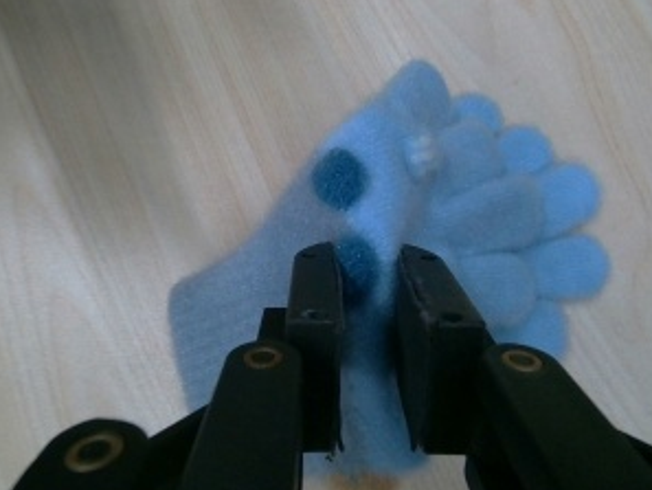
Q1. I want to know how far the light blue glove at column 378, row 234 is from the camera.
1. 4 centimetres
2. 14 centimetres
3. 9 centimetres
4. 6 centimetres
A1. 3. 9 centimetres

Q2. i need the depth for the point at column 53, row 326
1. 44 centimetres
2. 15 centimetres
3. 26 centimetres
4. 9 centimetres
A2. 2. 15 centimetres

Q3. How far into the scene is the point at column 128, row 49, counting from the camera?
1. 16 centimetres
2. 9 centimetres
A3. 1. 16 centimetres

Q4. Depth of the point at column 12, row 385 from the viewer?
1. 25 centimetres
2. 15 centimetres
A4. 2. 15 centimetres

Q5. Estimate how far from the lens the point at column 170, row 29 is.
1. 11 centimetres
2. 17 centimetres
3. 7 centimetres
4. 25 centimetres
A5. 2. 17 centimetres

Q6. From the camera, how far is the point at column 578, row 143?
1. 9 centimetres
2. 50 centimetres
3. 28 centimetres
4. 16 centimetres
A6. 4. 16 centimetres

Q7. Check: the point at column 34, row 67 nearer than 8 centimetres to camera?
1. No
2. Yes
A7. 1. No

